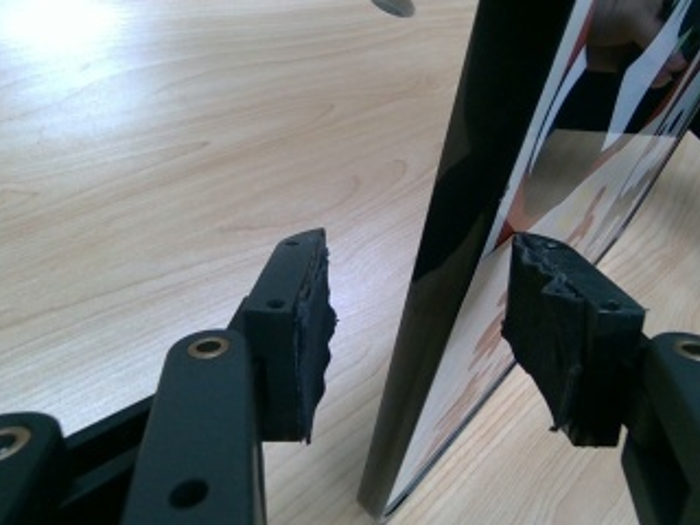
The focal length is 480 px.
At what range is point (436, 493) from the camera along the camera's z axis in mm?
219

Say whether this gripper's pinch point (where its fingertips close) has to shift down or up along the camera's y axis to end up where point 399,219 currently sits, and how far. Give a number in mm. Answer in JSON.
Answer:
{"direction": "up", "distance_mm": 29}

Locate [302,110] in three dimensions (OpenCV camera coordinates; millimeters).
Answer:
(-32, -103, 325)

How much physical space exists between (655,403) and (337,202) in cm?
24.0

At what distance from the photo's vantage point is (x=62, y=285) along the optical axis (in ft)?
0.71

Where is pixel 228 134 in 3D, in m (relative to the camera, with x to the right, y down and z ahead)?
(-0.074, -0.078, 0.293)

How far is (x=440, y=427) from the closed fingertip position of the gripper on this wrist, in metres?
0.09

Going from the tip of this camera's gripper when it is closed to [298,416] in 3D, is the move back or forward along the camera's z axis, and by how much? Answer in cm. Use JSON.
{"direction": "back", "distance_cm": 3.1}

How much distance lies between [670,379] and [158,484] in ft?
0.21

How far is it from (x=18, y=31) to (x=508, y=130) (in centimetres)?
32.5

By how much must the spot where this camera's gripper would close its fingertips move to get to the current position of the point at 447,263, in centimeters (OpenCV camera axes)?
(0.3, -0.2, -2.4)

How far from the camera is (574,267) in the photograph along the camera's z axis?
3.39 inches

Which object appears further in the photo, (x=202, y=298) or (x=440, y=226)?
(x=202, y=298)

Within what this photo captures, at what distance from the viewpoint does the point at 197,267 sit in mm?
241

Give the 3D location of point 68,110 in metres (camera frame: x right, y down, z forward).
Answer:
(-0.154, -0.083, 0.266)

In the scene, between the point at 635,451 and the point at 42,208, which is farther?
the point at 42,208

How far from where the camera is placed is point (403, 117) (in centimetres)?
35.7

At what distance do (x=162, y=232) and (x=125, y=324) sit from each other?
5.2cm

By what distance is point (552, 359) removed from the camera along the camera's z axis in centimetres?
8.2

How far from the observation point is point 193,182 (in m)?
0.27

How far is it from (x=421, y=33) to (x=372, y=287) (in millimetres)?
278

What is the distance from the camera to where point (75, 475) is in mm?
63

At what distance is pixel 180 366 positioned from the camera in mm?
69

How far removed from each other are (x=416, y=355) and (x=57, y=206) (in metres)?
0.21

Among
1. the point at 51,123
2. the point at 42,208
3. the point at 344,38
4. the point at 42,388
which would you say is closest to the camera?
the point at 42,388

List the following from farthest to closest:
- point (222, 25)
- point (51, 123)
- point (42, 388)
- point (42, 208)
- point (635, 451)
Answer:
point (222, 25), point (51, 123), point (42, 208), point (42, 388), point (635, 451)
